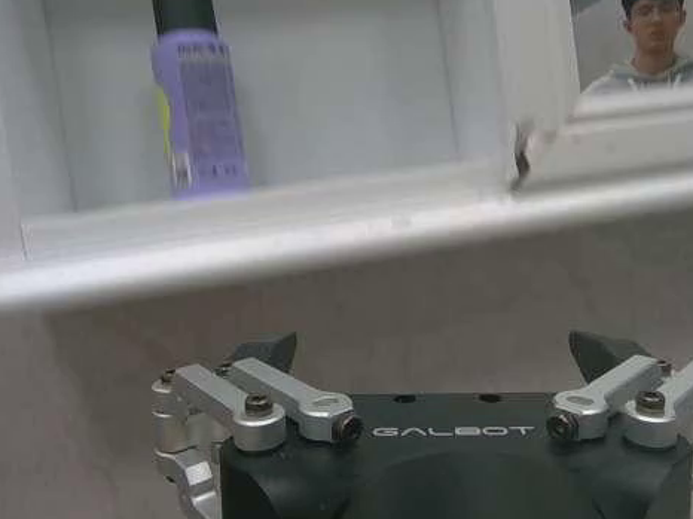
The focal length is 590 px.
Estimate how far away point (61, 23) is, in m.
0.364
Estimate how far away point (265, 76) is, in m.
0.402
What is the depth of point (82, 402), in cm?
38.1
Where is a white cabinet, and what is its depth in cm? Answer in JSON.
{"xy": [268, 223], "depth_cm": 30.4}
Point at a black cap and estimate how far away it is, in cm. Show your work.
Position in the image: (185, 11)
Endpoints: (153, 11), (211, 8)
Size in the image = √((211 − 153)² + (11 − 8)²) = 58 px
Actual size ≈ 3.2 cm
Depth = focal length × actual size / size in the image = 590 × 3.2 / 58 = 32.6 cm
